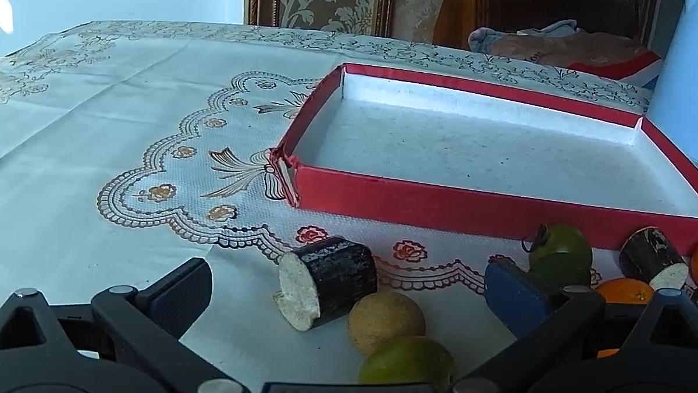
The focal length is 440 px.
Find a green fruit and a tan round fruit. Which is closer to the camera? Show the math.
Green fruit: at (406, 362), depth: about 13.2 cm
Tan round fruit: at (385, 322), depth: about 15.7 cm
Comparison: 13.2 < 15.7
Answer: green fruit
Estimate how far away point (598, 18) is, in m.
1.79
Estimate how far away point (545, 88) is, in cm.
53.5
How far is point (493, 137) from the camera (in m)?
0.36
